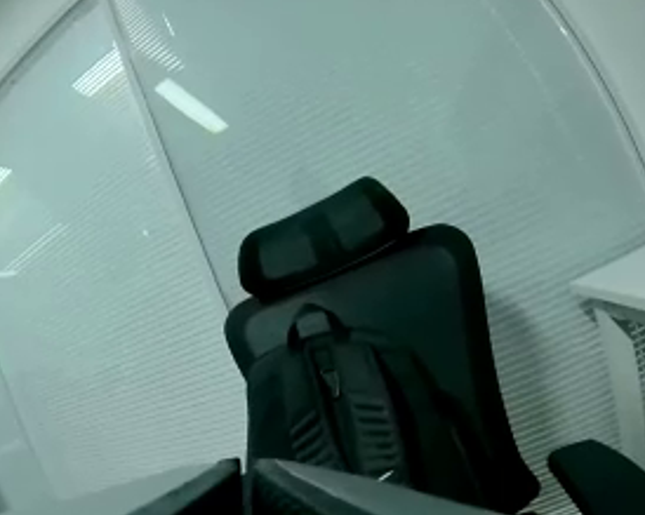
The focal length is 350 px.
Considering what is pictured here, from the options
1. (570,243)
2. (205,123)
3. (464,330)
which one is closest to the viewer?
(464,330)

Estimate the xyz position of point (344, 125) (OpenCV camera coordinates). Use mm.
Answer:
(66, -348, 931)

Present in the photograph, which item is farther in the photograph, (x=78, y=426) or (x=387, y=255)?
(x=78, y=426)

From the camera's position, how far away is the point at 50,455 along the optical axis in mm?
1077

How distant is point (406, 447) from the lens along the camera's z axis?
1.611 ft

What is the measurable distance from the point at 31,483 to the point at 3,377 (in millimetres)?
538

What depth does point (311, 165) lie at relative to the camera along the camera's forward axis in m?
0.94

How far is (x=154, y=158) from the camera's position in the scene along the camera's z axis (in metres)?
1.01

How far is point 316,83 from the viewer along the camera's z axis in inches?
37.10

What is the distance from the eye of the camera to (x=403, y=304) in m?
0.70

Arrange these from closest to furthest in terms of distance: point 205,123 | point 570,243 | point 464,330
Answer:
point 464,330 < point 570,243 < point 205,123

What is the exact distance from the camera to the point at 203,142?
3.237 ft

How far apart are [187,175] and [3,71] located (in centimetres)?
118.4

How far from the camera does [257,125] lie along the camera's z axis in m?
0.96

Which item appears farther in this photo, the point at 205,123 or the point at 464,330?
the point at 205,123

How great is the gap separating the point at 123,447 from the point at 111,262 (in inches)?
26.59

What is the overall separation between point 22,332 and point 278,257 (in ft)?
3.95

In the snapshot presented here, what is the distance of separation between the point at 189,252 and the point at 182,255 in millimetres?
26

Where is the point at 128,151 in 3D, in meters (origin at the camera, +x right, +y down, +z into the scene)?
(-0.619, -0.360, 1.025)

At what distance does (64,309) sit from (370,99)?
1.23 meters

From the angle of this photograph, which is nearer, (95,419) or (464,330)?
(464,330)

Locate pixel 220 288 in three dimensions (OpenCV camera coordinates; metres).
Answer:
(-0.289, 0.087, 0.977)

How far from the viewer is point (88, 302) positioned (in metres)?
1.04
